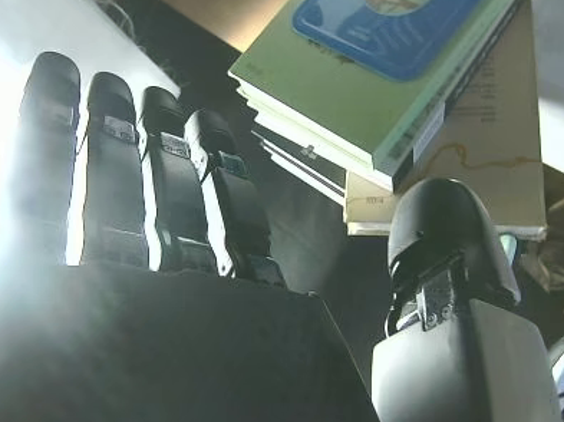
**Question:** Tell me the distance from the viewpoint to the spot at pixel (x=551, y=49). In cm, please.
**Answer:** About 59.4 centimeters.

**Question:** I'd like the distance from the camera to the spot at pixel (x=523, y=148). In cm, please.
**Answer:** I'd say 45.2 centimeters.

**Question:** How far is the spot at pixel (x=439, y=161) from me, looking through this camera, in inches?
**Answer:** It's roughly 18.2 inches from the lens.

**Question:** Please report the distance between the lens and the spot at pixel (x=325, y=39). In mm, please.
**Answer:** Somewhere near 465 millimeters.

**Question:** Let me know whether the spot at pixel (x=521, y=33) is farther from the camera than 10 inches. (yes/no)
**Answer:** yes

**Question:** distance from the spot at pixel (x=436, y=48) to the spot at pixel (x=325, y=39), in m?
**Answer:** Straight line: 0.104 meters.

